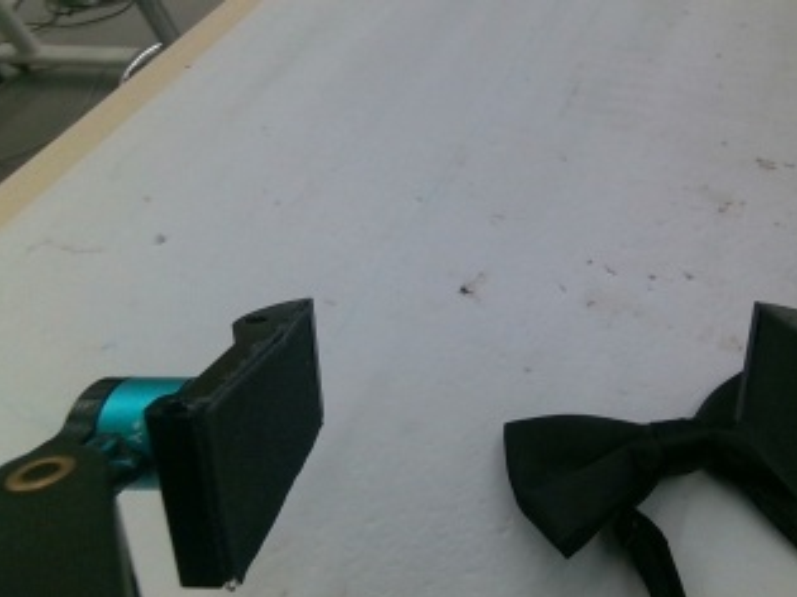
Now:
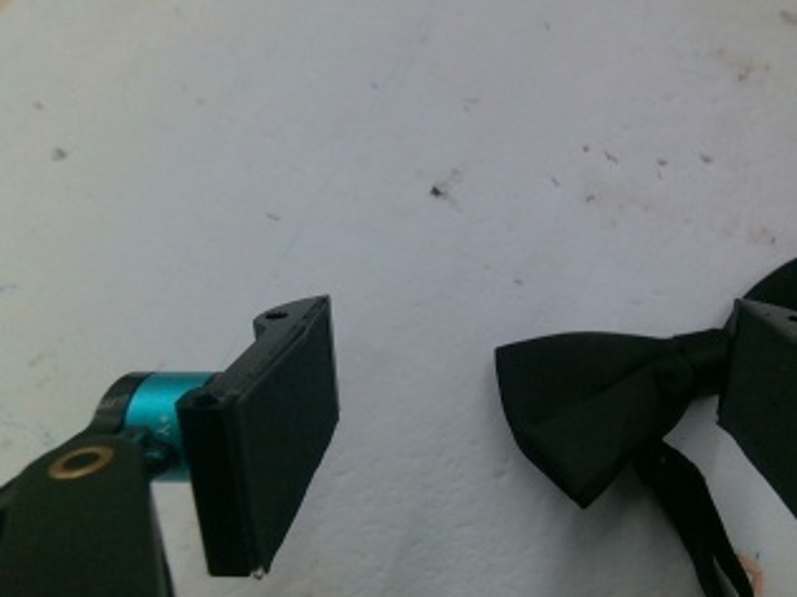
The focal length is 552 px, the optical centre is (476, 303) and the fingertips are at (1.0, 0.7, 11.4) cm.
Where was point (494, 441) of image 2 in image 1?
[499, 501]
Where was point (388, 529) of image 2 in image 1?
[407, 570]
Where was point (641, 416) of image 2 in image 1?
[619, 485]
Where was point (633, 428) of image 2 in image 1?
[612, 494]
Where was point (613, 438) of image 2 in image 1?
[594, 502]
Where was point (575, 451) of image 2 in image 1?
[564, 511]
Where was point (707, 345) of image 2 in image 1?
[676, 431]
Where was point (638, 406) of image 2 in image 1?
[617, 477]
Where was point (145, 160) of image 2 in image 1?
[229, 248]
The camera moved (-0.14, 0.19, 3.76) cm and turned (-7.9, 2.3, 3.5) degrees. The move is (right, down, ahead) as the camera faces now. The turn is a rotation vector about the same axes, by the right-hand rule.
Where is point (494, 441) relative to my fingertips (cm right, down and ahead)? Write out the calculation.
Match in image 1: (499, 501)
Lens distortion: small, but the shift is too small to rely on once the turn is undone
Depth by eye ≈ 15.0 cm
Right of the camera = (x - centre x) · depth / focal length = (494 - 476) · 15.0 / 552 = 0.5 cm
Down from the camera = (y - centre y) · depth / focal length = (441 - 303) · 15.0 / 552 = 3.8 cm
Offset = (right, down, depth) - fingertips = (0.5, 3.8, 15.0) - (1.0, 0.7, 11.4) = (-0.5, 3.1, 3.6) cm
Is that point where the fingertips would close? no
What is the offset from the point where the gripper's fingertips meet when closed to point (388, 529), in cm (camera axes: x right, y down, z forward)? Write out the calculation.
Match in image 1: (407, 570)
Lens distortion: small
With the camera's turn undone = (407, 570) rotated by (7.9, -2.3, -3.5) degrees = (402, 487)
Shift in y = 487 - 529 = -42 px
Pixels from centre = 487 - 303 = 184 px
Depth = (focal length · move down - pixels from centre · move ahead) / shift = (552 · 0.19 - 184 · 3.76) / (-42) = (104.88 - 691.84) / (-42) = -586.96 / (-42) = 14.0 cm
Right of the camera = (x - centre x) · depth / focal length = (388 - 476) · 14.0 / 552 = -2.2 cm
Down from the camera = (y - centre y) · depth / focal length = (529 - 303) · 14.0 / 552 = 5.7 cm
Offset = (right, down, depth) - fingertips = (-2.2, 5.7, 14.0) - (1.0, 0.7, 11.4) = (-3.2, 5.0, 2.6) cm
Is that point where the fingertips would close? no
